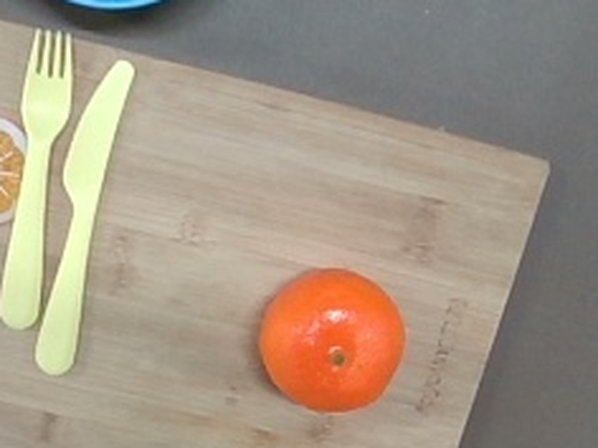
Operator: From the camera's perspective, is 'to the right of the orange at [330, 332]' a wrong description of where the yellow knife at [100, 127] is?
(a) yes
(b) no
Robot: a
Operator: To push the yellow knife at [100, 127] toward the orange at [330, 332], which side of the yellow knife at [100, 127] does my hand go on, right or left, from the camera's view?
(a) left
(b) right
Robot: a
